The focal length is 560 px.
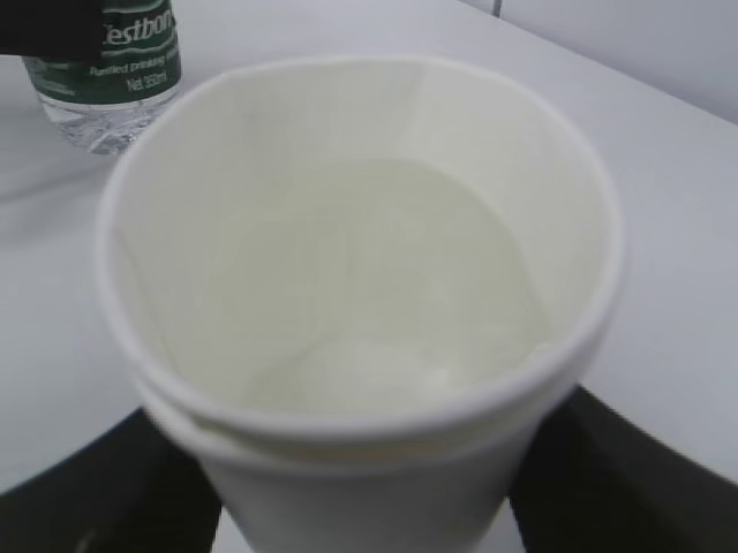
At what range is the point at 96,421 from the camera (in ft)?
0.635

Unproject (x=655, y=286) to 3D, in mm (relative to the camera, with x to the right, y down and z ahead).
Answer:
(126, 14, 253)

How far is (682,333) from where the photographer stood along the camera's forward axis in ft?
0.770

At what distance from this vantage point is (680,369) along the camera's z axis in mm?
221

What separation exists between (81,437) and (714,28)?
0.404m

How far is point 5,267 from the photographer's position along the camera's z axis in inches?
9.58

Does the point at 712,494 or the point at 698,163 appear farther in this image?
the point at 698,163

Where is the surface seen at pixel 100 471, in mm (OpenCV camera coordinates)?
(-35, 28, 73)

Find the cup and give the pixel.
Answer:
(347, 484)

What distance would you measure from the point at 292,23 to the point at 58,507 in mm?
446

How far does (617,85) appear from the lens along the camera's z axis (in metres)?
0.391

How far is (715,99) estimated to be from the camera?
1.224ft

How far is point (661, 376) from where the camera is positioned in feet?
0.716

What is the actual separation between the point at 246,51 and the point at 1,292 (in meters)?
0.253

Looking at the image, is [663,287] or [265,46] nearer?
[663,287]

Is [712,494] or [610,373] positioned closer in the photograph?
[712,494]

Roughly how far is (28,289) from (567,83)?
345 mm

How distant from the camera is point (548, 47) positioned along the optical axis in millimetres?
439
